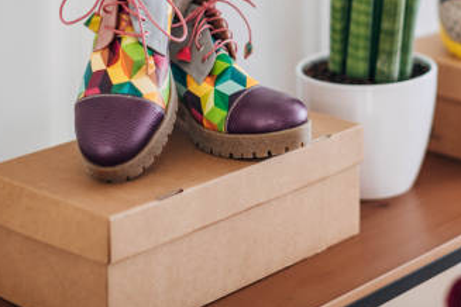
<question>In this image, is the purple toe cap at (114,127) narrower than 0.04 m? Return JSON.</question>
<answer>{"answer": false}</answer>
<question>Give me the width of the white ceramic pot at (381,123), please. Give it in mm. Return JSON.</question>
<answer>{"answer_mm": 167}</answer>
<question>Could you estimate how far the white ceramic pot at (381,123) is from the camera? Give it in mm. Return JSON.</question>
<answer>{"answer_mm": 1766}</answer>
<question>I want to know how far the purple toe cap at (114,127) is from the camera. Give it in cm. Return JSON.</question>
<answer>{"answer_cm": 150.8}</answer>
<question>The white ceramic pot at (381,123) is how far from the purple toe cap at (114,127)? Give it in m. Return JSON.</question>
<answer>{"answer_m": 0.355}</answer>
